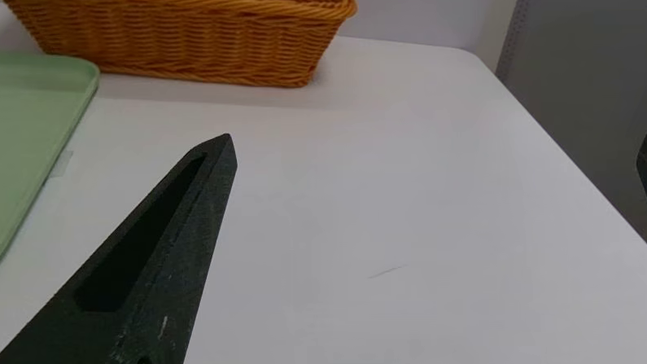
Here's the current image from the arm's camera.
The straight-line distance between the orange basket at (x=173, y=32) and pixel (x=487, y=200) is 29 cm.
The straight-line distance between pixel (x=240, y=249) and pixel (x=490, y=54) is 50 cm.
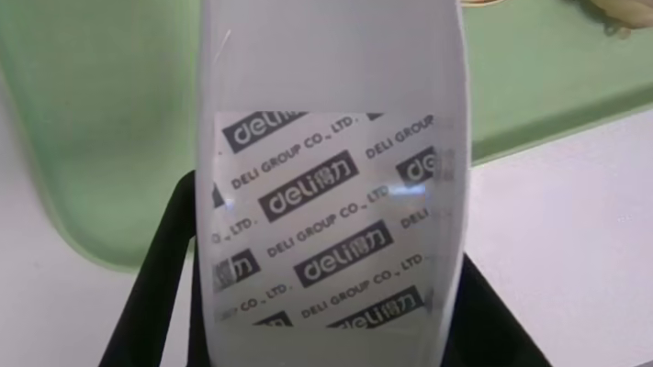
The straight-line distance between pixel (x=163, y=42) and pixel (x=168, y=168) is 5 cm.
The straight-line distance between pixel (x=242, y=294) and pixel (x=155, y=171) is 17 cm.
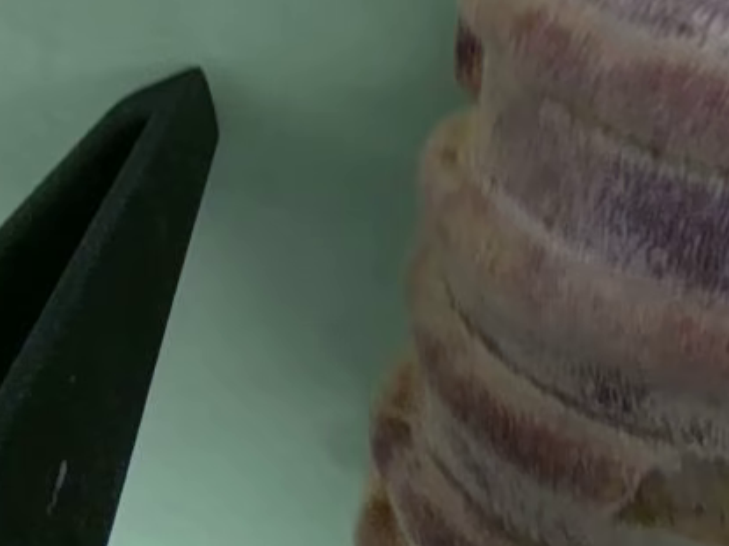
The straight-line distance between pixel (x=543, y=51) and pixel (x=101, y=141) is 4 cm.
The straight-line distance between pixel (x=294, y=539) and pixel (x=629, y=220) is 9 cm.
